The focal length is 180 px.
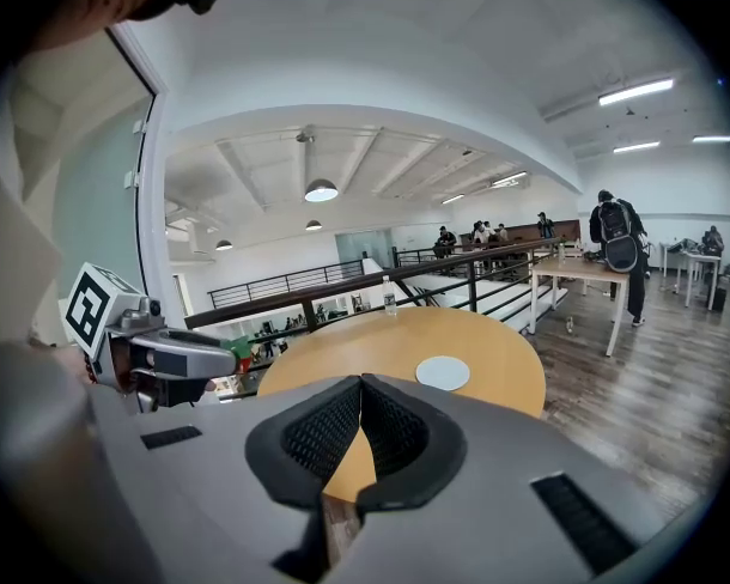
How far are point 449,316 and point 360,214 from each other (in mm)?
6571

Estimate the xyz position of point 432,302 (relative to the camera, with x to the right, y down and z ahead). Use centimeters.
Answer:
(228.1, 35.1, 588.8)

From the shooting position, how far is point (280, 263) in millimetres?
6203

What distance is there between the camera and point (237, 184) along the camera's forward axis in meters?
3.629

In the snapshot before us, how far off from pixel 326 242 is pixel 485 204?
249.17 inches

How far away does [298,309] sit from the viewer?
6895 millimetres

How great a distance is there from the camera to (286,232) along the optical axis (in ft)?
19.705

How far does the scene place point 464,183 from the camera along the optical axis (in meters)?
5.747

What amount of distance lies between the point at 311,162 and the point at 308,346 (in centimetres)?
488.2

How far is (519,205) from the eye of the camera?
178.89 inches

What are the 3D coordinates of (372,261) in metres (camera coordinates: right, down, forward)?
(0.269, -1.059, 6.182)

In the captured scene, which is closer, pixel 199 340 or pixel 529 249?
pixel 199 340

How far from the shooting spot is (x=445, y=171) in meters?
4.867

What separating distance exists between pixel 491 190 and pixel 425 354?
770.4cm

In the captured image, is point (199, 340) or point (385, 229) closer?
point (199, 340)

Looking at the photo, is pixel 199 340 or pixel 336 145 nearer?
pixel 199 340

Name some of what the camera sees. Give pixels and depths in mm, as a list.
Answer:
- plate (444, 372): 485 mm

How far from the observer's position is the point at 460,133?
1280mm
